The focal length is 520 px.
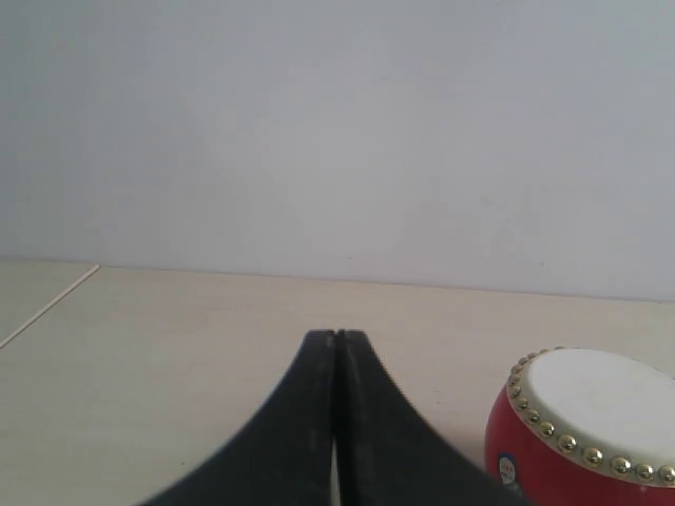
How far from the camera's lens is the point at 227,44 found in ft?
1.879

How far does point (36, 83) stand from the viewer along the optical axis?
61.1 cm

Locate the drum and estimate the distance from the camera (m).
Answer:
(559,464), 0.295 m

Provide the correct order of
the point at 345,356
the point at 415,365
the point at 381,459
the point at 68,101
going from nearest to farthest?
the point at 381,459
the point at 345,356
the point at 415,365
the point at 68,101

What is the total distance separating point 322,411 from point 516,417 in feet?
0.938

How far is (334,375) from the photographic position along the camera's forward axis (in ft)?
0.310

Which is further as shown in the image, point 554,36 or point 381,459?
point 554,36

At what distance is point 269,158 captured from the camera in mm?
624

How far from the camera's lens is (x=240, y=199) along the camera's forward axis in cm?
65.1

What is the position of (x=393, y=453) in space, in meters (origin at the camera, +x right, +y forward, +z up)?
(0.008, 0.070, -0.030)

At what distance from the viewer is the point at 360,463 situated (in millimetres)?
69

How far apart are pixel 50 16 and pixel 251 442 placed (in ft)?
2.112

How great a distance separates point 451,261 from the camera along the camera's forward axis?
663 mm

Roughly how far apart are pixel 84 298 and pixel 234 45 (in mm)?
347

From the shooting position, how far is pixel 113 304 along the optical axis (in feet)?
2.035

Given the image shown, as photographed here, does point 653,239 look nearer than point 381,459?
No

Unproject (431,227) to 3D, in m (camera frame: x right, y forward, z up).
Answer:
(0.120, 0.644, 0.003)

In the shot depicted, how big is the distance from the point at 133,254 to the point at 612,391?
0.582 meters
